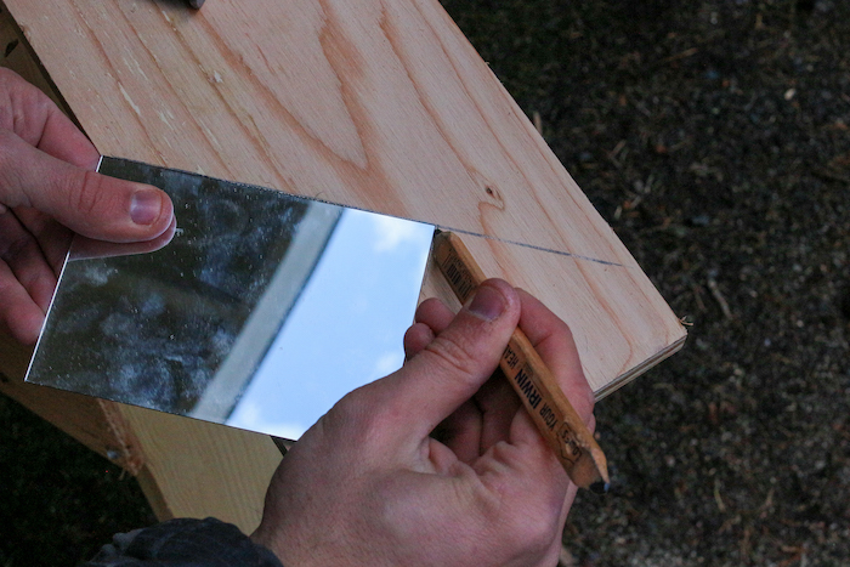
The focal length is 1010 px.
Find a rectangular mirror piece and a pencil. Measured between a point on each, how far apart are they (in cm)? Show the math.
Rectangular mirror piece: pixel (234, 307), depth ≈ 45.4 cm
Pencil: pixel (531, 379), depth ≈ 40.5 cm
Offset in the image plane ≈ 13.0 cm
Depth offset = 45.4 - 40.5 = 4.9 cm
Distance = √(offset in the image plane² + depth offset²) = √(13.0² + 4.9²) = 13.9 cm
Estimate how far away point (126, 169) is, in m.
0.474
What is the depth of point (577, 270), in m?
0.486
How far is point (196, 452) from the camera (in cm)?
62.1
